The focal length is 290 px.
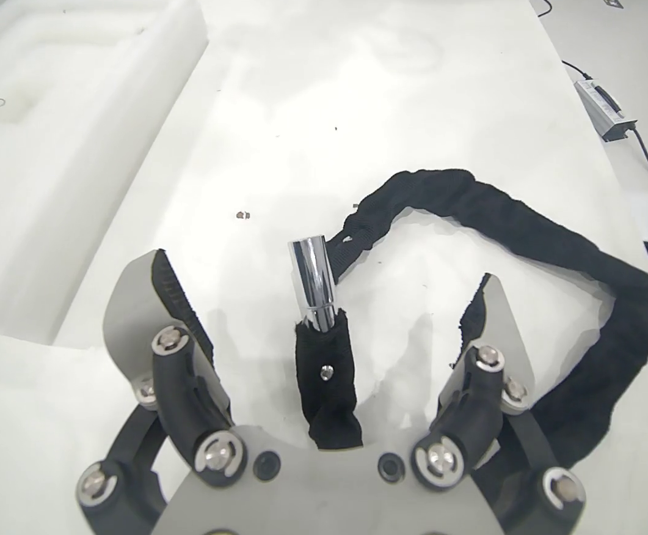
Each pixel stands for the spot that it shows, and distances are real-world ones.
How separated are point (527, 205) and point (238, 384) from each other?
228 mm

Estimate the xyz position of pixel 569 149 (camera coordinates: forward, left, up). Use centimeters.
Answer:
(22.7, -20.5, 9.8)

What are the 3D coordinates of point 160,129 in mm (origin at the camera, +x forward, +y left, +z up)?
(234, 134, 113)

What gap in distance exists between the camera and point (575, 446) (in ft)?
0.40

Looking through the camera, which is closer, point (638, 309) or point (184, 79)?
point (638, 309)

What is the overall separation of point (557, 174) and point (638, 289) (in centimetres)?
10.6

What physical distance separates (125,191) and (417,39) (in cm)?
30.9

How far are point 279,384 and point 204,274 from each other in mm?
81

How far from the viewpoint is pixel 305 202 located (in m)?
0.20

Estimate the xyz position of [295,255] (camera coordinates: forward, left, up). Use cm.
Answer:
(14.4, 1.4, 0.6)

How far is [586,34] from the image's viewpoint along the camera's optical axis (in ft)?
4.40

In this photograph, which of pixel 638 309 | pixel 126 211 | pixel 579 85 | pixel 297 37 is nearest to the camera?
pixel 638 309

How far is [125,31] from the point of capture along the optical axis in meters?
0.24

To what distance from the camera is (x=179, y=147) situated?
0.740 ft

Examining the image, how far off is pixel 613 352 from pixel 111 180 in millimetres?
323

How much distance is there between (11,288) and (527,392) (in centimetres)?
22.6

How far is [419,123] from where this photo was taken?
0.24 meters

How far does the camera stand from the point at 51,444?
0.475 feet

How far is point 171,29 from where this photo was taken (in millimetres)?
232

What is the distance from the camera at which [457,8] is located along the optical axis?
312 mm

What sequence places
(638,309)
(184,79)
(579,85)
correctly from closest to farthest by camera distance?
(638,309) → (184,79) → (579,85)

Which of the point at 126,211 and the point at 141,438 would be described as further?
the point at 126,211
